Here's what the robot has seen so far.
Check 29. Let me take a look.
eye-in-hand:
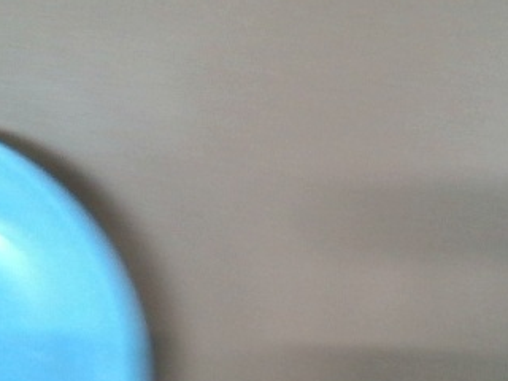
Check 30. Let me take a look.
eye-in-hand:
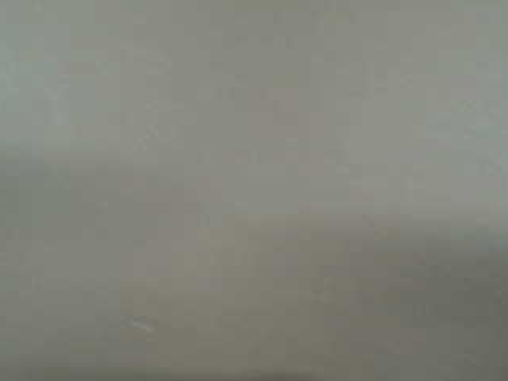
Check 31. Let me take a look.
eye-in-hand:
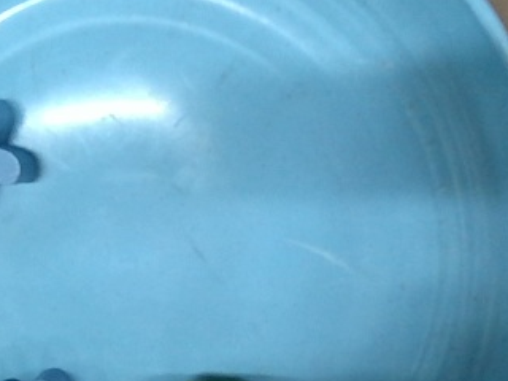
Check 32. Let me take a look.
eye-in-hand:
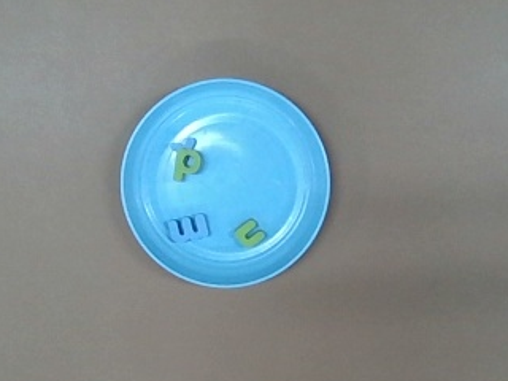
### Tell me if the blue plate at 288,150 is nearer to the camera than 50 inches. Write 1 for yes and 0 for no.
1

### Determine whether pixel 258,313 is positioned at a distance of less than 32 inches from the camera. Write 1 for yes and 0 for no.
1

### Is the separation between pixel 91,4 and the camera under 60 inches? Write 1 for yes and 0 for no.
1

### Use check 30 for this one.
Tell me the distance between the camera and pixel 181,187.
7.5 inches.

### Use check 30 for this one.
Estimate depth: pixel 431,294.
7.5 inches.

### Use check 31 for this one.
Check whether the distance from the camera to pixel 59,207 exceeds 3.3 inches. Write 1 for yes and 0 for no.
1

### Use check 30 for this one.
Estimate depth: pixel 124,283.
7.5 inches.

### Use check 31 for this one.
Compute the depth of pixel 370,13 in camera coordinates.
5.4 inches.

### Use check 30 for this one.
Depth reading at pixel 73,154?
7.5 inches.

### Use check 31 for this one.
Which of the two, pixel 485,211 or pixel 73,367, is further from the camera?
Pixel 73,367.

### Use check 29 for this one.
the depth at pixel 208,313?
9.9 inches.

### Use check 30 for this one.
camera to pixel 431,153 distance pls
7.4 inches.

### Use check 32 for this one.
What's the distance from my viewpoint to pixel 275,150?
23.9 inches.

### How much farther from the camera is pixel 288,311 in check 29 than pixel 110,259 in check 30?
2.3 inches.

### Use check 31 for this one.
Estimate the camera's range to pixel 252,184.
6.0 inches.

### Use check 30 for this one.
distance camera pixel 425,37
7.4 inches.

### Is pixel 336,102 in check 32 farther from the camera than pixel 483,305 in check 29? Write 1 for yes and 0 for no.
1

